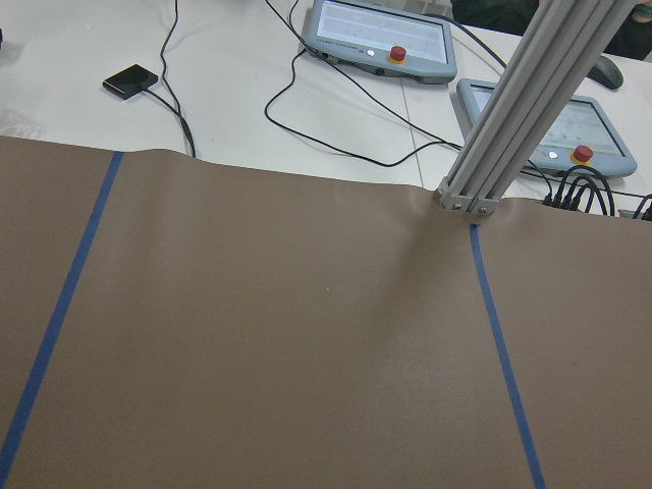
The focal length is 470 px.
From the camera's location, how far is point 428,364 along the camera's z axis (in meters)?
0.43

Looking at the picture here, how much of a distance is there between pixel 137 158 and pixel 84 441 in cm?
29.2

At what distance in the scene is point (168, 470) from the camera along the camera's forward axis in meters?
0.34

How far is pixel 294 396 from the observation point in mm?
388

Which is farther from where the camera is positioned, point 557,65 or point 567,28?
point 557,65

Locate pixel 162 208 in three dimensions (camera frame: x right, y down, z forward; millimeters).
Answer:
(-165, -39, 476)

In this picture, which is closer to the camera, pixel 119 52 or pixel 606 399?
pixel 606 399

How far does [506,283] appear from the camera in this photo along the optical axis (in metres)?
0.51

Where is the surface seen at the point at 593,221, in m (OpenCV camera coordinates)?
(0.338, -0.032, 0.598)

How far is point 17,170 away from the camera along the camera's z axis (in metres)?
0.47

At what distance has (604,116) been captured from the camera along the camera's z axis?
91.5 centimetres

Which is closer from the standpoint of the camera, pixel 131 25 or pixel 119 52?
pixel 119 52

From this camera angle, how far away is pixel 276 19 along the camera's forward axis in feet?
3.15

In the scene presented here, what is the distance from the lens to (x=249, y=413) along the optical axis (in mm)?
373

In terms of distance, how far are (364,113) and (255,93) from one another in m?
0.19

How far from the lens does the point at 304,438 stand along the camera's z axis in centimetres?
36.9

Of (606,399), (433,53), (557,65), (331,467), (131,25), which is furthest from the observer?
(433,53)

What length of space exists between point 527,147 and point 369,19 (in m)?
0.62

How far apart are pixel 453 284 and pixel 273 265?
18.8cm

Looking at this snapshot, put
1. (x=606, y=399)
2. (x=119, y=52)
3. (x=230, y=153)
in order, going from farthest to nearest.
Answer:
(x=119, y=52) → (x=230, y=153) → (x=606, y=399)

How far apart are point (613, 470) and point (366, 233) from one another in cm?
30.8

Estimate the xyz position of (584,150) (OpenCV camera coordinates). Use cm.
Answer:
(43.5, -16.2, 79.5)

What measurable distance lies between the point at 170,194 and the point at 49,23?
0.55m
